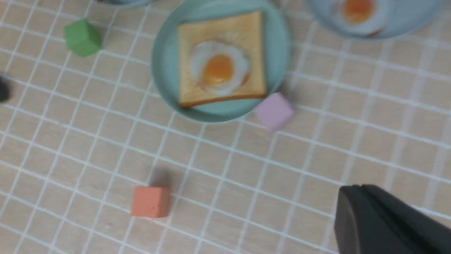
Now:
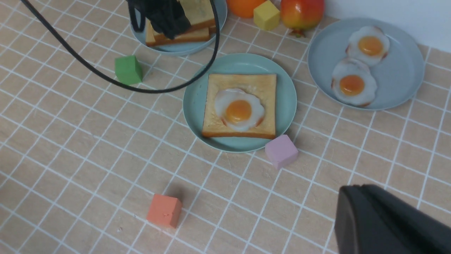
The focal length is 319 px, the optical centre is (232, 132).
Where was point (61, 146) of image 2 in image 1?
[30, 143]
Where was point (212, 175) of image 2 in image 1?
[198, 152]
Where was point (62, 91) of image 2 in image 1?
[18, 76]
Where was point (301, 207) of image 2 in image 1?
[302, 174]
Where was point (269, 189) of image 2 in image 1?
[264, 158]
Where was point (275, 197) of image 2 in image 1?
[272, 167]
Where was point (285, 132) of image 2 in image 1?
[277, 88]
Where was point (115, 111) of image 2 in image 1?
[78, 92]
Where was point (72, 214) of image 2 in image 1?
[56, 216]
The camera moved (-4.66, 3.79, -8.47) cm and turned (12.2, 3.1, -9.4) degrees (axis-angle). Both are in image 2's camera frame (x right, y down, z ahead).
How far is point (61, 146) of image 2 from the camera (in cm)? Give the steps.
In image 1: (30, 143)
Lens distortion: small
Corrected for the turn = (30, 143) rotated by (-12.2, -3.1, 9.4) degrees = (-4, 177)
Shift in x = -4 - 61 = -65 px
Pixels from centre = -4 - 232 = -236 px
Depth = (focal length × move right - pixels from centre × move ahead) / shift = (319 × (-4.66) - (-236) × (-8.47)) / (-65) = (-1486.54 - 1998.92) / (-65) = -3485.46 / (-65) = 53.6 cm
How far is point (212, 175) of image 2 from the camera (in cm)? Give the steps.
In image 1: (198, 152)
Lens distortion: small
Corrected for the turn = (198, 152) rotated by (-12.2, -3.1, 9.4) degrees = (170, 215)
Shift in x = 170 - 212 = -42 px
Pixels from centre = 170 - 232 = -62 px
Depth = (focal length × move right - pixels from centre × move ahead) / shift = (319 × (-4.66) - (-62) × (-8.47)) / (-42) = (-1486.54 - 525.14) / (-42) = -2011.68 / (-42) = 47.9 cm
